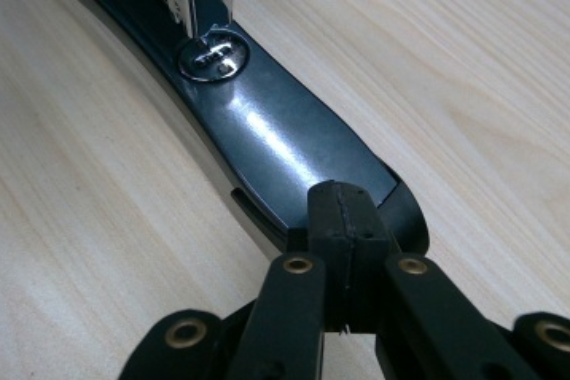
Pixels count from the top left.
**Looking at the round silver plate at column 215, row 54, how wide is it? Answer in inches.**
1.1 in

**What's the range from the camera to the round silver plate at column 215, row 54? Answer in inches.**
5.2 in

